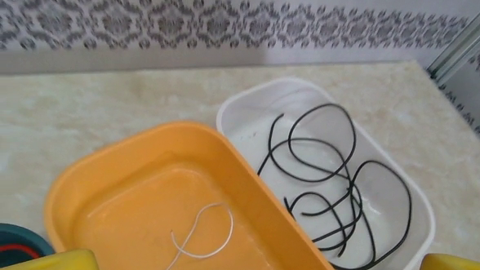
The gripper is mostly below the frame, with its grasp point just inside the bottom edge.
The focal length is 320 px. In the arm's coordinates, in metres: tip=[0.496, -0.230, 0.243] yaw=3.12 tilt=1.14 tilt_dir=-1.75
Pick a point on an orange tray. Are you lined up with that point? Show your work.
Orange tray: pixel (269, 198)
Spot straight below the gripper: below the picture
Offset right in the picture: about 0.062 m
Offset up in the picture: about 0.112 m
Picture right, in the arm's axes = (cos(yaw), sin(yaw)) = (cos(3.12), sin(3.12)) = (-1.000, 0.022)
Picture up, in the arm's axes = (-sin(yaw), cos(yaw)) = (-0.022, -1.000)
Move = offset right * picture right + offset up * picture up = 0.062 * (-1.000, 0.022) + 0.112 * (-0.022, -1.000) = (-0.064, -0.111) m
Target = tip + move = (0.496, -0.230) + (-0.064, -0.111) = (0.432, -0.341) m
Distance to move = sqrt((-0.064)^2 + (-0.111)^2) = 0.128 m
Lined up (within 0.02 m)? 0.128 >= 0.02, so no
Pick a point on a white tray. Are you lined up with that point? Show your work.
White tray: pixel (400, 198)
Spot straight below the gripper: below the picture
Offset right in the picture: about 0.230 m
Offset up in the picture: about 0.153 m
Picture right, in the arm's axes = (cos(yaw), sin(yaw)) = (cos(3.12), sin(3.12)) = (-1.000, 0.022)
Picture up, in the arm's axes = (-sin(yaw), cos(yaw)) = (-0.022, -1.000)
Move = offset right * picture right + offset up * picture up = 0.230 * (-1.000, 0.022) + 0.153 * (-0.022, -1.000) = (-0.233, -0.148) m
Target = tip + move = (0.496, -0.230) + (-0.233, -0.148) = (0.263, -0.378) m
Distance to move = sqrt((-0.233)^2 + (-0.148)^2) = 0.276 m
Lined up (within 0.02 m)? 0.276 >= 0.02, so no
